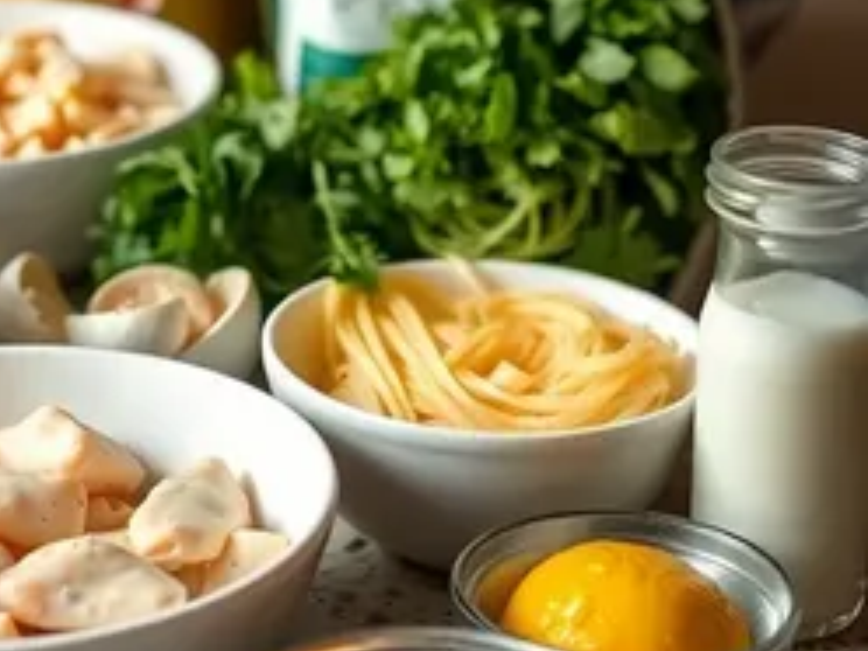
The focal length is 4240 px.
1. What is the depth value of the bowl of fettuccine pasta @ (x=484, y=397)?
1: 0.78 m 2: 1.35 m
2
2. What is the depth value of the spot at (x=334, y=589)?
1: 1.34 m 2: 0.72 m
1
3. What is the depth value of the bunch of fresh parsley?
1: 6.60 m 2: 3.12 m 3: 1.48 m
3
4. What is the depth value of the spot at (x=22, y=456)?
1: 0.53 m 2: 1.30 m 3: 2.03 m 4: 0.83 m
2
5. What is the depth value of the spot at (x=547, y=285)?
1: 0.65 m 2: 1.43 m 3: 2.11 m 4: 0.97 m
2
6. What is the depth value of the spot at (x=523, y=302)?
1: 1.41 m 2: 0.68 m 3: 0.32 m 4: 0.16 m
1
